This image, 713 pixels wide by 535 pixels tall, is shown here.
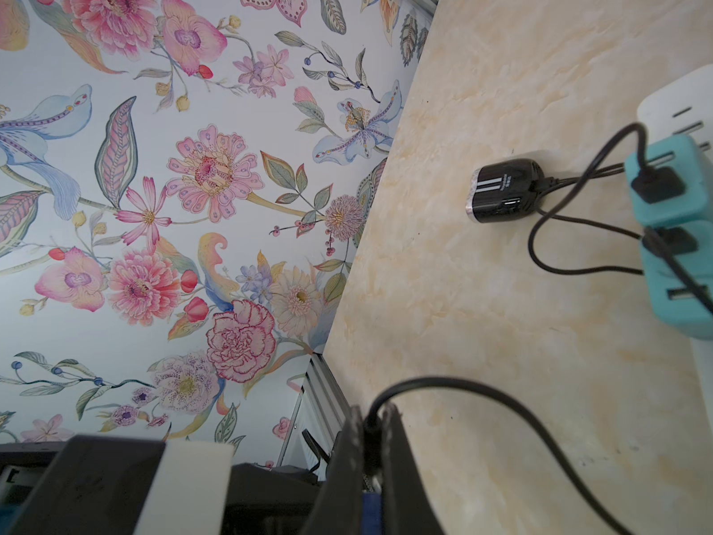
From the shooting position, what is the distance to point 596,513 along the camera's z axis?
7.14 inches

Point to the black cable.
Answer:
(484,393)

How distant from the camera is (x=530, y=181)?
25.1 centimetres

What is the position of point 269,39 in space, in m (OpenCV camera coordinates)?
(-0.153, -0.380, 0.528)

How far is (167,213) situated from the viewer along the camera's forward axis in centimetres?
52.5

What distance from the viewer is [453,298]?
13.07 inches

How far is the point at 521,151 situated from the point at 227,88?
0.487m

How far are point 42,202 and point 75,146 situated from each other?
0.090m

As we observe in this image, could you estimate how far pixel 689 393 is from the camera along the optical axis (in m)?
0.158

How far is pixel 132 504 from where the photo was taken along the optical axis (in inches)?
3.02

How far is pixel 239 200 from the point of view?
1.847 feet

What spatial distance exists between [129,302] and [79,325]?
2.90 inches

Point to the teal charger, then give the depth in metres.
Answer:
(696, 270), 0.118 metres

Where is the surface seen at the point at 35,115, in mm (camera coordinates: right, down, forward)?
(-458, -203, 440)

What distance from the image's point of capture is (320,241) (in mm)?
632

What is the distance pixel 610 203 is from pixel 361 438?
24.6 centimetres

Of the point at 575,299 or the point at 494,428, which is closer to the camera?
the point at 575,299

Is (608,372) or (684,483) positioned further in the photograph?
(608,372)

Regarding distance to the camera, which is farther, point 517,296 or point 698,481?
point 517,296
